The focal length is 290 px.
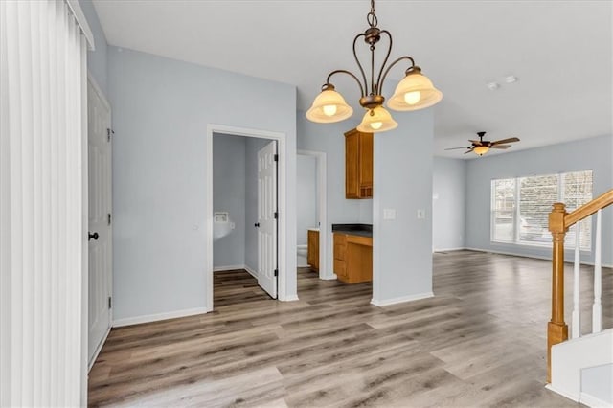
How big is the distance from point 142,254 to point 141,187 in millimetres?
695

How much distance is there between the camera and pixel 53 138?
4.40 ft

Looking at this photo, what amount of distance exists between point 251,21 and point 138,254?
8.17 feet

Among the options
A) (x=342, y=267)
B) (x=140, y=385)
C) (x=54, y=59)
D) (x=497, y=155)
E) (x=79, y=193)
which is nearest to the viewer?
(x=54, y=59)

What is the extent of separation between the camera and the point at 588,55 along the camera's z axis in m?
2.97

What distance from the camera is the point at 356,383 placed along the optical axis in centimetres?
194

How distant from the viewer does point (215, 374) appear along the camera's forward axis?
2057 mm

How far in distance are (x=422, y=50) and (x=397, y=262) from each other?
242 cm

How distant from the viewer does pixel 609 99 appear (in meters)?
4.12

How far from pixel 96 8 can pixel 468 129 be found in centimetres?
601

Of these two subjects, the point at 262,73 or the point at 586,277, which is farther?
the point at 586,277

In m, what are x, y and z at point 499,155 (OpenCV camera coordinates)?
(5.31, -1.33, 7.89)

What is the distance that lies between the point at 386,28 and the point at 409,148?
1597 mm

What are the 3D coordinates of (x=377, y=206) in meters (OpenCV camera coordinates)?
(0.89, 0.03, 3.57)

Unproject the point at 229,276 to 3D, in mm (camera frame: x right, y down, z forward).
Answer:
(-1329, 1247, 4945)

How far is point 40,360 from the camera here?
1209 mm

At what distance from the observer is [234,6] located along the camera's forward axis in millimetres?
2293

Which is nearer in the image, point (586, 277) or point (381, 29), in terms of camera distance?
point (381, 29)

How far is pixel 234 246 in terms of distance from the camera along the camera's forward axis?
18.2 feet

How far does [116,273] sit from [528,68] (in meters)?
4.97

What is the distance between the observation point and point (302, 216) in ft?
25.4

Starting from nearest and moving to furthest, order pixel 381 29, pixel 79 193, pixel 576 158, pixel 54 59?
pixel 54 59, pixel 79 193, pixel 381 29, pixel 576 158

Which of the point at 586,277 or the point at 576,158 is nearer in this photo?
the point at 586,277
